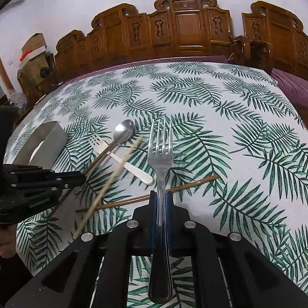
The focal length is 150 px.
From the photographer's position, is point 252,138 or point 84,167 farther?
point 84,167

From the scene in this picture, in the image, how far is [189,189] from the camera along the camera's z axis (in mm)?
177

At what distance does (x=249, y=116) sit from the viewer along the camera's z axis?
0.240 metres

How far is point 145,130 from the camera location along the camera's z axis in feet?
0.879

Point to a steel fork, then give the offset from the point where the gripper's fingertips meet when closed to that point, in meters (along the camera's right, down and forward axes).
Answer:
(160, 162), offset (0.000, -0.033, 0.021)

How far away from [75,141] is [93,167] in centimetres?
11.5

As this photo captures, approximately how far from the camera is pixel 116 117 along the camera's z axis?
0.321 m

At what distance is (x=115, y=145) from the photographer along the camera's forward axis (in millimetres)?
257

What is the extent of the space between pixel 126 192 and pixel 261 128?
10.18 inches

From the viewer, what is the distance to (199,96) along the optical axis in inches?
12.36

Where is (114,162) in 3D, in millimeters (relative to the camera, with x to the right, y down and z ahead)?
(-65, 13, 233)

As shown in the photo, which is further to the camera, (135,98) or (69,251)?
(135,98)

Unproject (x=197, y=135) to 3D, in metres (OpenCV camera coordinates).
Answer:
(0.071, -0.031, 0.234)

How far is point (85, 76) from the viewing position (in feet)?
4.315

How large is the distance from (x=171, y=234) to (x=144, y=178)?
127 millimetres

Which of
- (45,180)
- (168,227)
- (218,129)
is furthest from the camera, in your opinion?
(218,129)

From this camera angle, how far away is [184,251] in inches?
2.51

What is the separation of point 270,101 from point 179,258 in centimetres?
39.3
